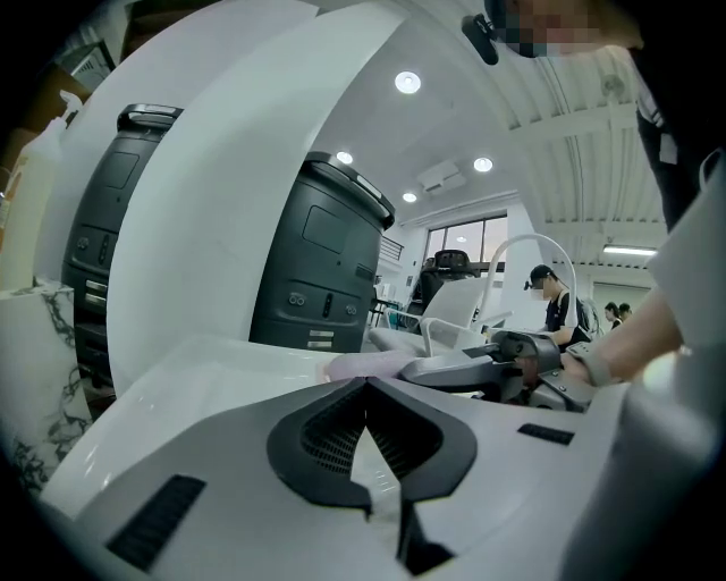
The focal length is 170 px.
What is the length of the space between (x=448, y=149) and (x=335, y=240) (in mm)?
5191

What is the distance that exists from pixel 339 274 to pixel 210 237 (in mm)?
467

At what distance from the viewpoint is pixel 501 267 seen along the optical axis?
413.9 cm

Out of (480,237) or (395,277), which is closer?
(480,237)

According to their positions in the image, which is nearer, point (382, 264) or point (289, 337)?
point (289, 337)

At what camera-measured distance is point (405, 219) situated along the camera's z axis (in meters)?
6.58

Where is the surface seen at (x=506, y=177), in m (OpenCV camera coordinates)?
(4.139, -3.265, 3.503)

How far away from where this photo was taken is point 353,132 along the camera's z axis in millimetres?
3507

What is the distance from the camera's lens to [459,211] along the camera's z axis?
5.12m

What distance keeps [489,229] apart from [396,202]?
341.9 cm

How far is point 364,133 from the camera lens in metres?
3.52

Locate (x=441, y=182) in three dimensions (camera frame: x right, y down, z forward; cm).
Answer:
(244.5, -335.3, 446.6)

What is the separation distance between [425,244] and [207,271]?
23.589ft

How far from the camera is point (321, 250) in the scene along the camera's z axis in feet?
1.84

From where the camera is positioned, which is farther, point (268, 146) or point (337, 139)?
point (337, 139)

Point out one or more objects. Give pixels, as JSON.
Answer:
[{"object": "dish", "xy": [361, 367]}]

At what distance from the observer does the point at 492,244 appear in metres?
4.48

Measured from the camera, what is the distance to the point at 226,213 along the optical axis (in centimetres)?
17.0
